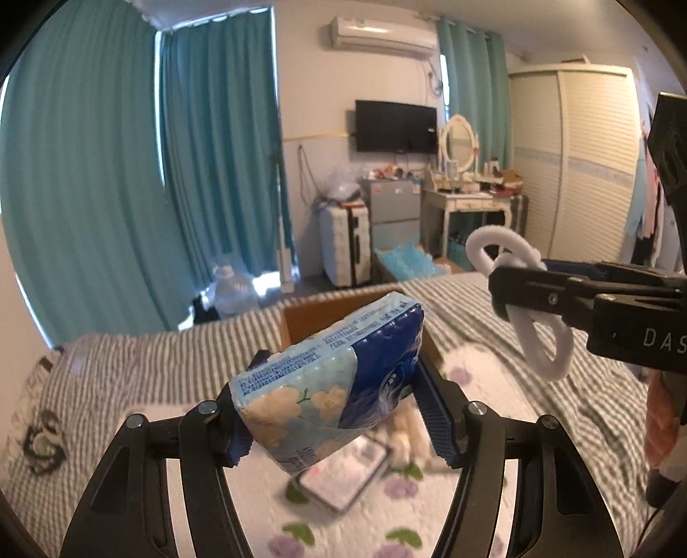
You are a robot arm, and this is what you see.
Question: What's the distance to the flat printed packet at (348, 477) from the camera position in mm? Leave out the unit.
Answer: 256

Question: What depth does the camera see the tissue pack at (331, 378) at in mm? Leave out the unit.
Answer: 72

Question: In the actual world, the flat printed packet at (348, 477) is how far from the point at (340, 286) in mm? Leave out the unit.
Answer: 1674

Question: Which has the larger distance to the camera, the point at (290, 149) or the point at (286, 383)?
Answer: point at (290, 149)

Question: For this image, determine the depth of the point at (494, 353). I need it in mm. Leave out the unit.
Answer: 444

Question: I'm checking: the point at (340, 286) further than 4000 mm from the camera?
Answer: no

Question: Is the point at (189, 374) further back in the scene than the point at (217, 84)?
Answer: no

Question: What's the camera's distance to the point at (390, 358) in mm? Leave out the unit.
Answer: 84

